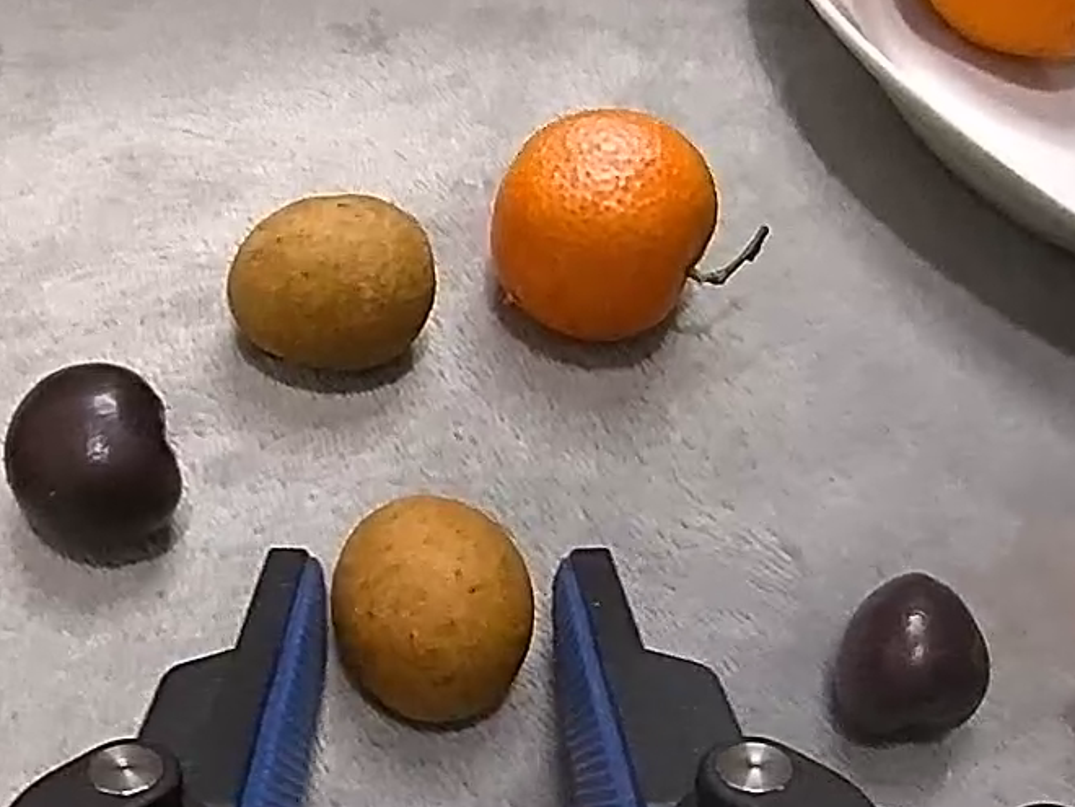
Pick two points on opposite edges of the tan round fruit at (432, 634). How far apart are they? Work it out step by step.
Actual span ≈ 2.8 cm
Opposite edges: (432, 496), (432, 724)
Span in pixels = 724 − 496 = 228 px
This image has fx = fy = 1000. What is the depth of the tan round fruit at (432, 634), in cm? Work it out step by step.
Depth = focal length × actual span / span in pixels = 1000 × 2.8 / 228 = 12.3 cm
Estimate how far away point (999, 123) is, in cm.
21.6
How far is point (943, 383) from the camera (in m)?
0.164
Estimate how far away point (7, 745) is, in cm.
11.0
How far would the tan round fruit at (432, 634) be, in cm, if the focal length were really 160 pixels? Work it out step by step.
Depth = focal length × actual span / span in pixels = 160 × 2.8 / 228 = 2.0 cm
